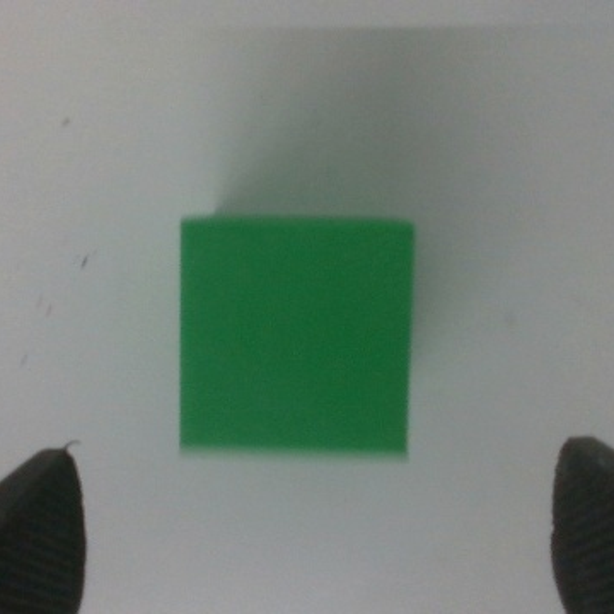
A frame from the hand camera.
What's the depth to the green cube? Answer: approximately 6.3 inches
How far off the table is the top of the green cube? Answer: approximately 2.1 inches
